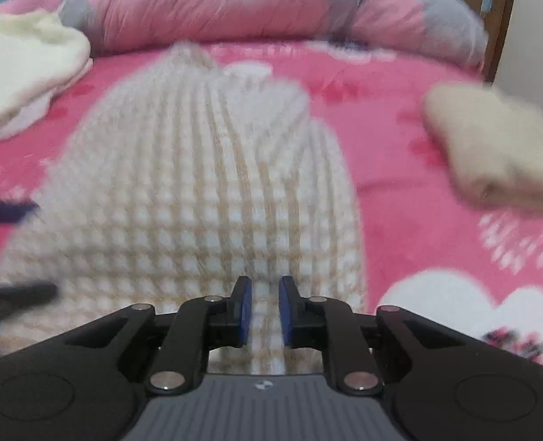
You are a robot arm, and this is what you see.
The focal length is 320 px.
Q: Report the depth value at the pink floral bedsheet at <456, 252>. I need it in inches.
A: Maybe 10.3 inches.
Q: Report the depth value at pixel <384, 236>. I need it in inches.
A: Maybe 10.9 inches.
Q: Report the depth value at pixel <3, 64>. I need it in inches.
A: Maybe 16.7 inches.
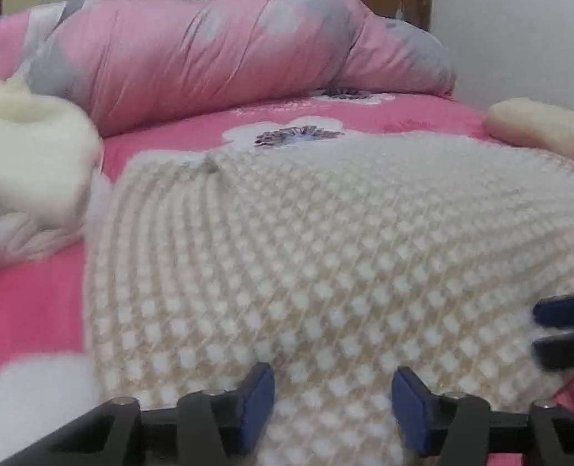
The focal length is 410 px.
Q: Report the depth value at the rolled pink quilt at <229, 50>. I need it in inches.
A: Maybe 29.0 inches.
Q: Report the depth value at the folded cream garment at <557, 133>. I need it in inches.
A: Maybe 21.5 inches.
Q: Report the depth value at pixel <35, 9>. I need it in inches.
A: Maybe 22.5 inches.
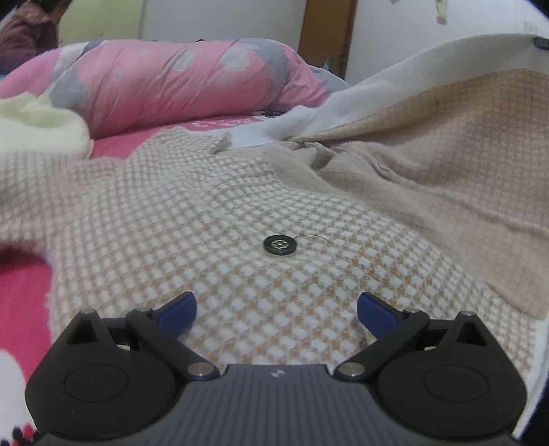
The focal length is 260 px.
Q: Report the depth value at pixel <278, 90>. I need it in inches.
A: Maybe 29.1 inches.
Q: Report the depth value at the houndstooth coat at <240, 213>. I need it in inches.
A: Maybe 8.9 inches.
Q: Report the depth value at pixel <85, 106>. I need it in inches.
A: Maybe 15.8 inches.
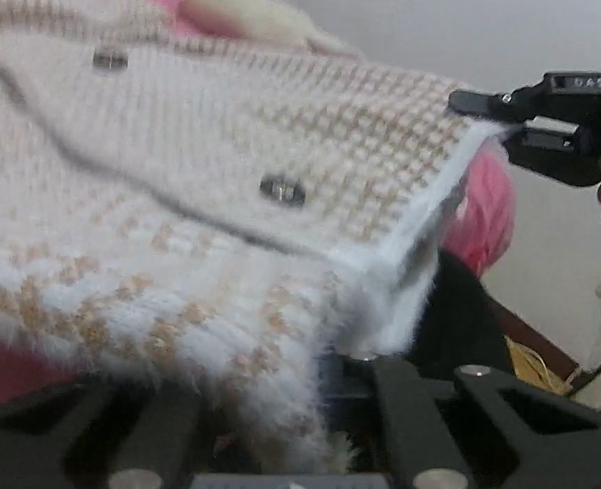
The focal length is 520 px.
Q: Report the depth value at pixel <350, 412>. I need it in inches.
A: Maybe 3.8 inches.
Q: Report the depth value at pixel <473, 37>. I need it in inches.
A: Maybe 55.6 inches.
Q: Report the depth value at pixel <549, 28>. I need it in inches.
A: Maybe 50.7 inches.
